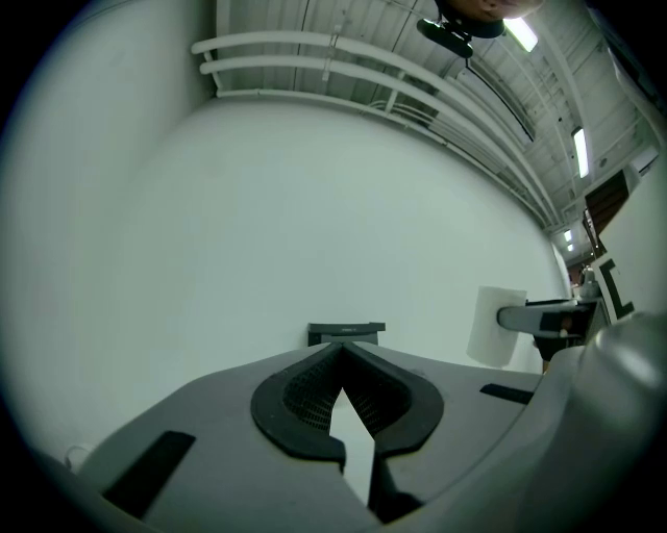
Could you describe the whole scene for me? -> A grey gripper with black jaws fills the bottom of a fisheye view, with a large blank pale wall behind it. White pipes or rails run along the top of the wall under a corrugated ceiling with bright lights. On the right there is a white cylinder beside a grey and black device, and more of the room stretches away beyond it.
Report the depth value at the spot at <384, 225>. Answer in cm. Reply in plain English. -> It's about 56.8 cm away.
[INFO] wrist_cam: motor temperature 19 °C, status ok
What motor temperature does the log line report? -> 19 °C
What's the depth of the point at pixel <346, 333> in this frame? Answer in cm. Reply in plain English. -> Estimated at 32.3 cm.
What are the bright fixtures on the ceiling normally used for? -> Lighting the room
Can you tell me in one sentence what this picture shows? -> It is a wide-angle view from a gripper with dark jaws, facing a plain pale wall in a room with an open metal ceiling.
